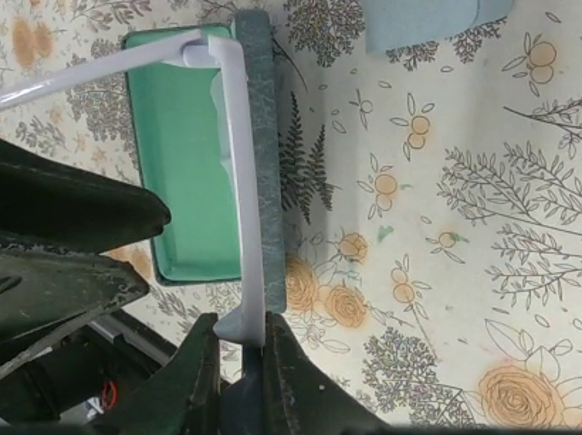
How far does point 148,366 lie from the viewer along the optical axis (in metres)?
0.502

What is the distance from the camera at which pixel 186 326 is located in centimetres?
45.6

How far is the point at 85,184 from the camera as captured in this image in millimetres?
165

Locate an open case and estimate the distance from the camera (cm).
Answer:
[190, 191], 35.7 cm

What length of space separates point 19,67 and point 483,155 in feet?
1.518

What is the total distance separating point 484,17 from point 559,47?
34 millimetres

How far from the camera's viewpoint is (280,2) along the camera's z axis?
1.038ft

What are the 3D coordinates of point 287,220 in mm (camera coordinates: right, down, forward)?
(-3, 2, 353)

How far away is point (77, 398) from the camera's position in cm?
53.3

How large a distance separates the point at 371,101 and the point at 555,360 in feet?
0.506

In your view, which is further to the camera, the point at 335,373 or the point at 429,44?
the point at 335,373

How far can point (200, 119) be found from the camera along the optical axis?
348 millimetres

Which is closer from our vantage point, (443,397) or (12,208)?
(12,208)

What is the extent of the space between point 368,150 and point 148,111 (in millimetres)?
136

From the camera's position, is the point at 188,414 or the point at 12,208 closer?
the point at 188,414

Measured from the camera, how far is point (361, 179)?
310mm

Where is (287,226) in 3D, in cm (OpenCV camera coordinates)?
(-0.3, 0.6, 35.4)

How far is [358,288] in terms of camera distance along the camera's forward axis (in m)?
0.330
